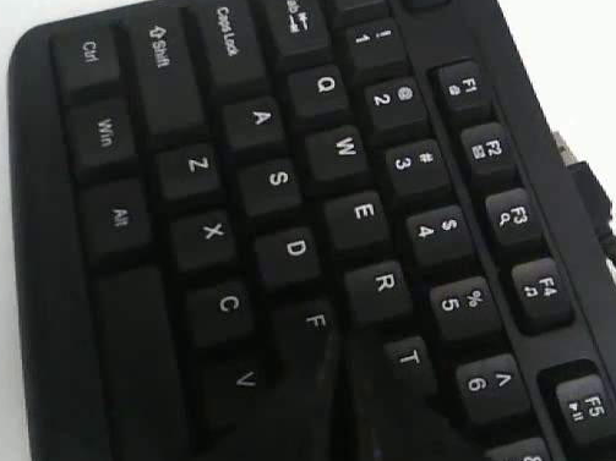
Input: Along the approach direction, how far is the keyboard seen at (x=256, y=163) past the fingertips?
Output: approx. 5.2 centimetres
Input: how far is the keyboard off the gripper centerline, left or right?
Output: 2.1 centimetres to the left
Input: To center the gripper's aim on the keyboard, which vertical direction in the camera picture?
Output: up
